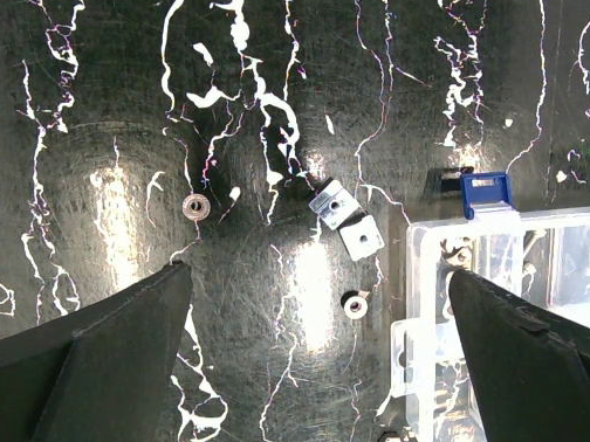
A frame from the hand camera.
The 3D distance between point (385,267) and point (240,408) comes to 0.114 m.
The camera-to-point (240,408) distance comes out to 0.257 m.
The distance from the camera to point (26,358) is 0.075 m.
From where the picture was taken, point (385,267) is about 0.253 m away.
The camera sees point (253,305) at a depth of 0.246 m.
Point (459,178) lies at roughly 0.249 m from the camera.
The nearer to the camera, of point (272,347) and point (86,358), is point (86,358).
